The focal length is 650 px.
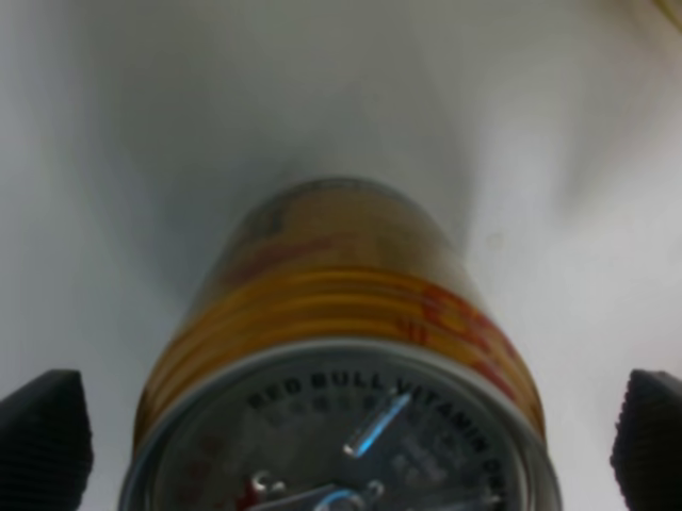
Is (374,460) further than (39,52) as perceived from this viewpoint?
No

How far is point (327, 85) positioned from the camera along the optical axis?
150 millimetres

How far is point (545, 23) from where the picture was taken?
148mm

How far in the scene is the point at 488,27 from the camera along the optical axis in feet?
0.48

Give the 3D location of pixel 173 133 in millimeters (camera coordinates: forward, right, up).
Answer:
(153, -40, 29)

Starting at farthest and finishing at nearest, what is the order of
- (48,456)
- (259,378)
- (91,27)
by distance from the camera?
(91,27) > (48,456) > (259,378)

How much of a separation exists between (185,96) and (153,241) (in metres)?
0.04

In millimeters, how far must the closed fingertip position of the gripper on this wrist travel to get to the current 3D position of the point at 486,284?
62

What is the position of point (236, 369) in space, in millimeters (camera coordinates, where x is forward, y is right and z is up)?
(76, -13, -13)

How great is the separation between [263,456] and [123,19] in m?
0.11

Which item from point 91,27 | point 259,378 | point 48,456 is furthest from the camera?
point 91,27

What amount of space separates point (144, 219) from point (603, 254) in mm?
115

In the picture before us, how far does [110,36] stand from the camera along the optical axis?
5.76 inches

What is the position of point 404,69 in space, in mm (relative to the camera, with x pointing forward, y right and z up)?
(150, 14, 43)

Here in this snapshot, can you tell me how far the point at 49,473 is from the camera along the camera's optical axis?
10.3 centimetres

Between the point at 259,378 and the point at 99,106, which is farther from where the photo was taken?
the point at 99,106

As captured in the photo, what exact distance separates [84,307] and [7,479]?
0.259 feet

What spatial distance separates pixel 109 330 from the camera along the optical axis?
168 millimetres

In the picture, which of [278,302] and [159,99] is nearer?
[278,302]

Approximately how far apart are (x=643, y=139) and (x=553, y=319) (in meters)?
0.05

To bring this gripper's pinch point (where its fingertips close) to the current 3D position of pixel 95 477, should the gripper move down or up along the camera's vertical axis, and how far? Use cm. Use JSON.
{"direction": "down", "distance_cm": 3.2}

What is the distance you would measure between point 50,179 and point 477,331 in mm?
116

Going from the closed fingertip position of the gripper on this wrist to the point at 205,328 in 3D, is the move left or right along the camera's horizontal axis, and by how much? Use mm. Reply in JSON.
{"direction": "left", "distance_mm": 21}

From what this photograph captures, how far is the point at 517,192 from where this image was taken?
159mm

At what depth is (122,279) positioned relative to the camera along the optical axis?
6.46 inches

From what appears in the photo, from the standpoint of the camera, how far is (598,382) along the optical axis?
17.6 centimetres

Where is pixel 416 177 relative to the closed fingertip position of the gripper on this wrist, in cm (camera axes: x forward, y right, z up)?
(3.7, 1.5, 4.9)
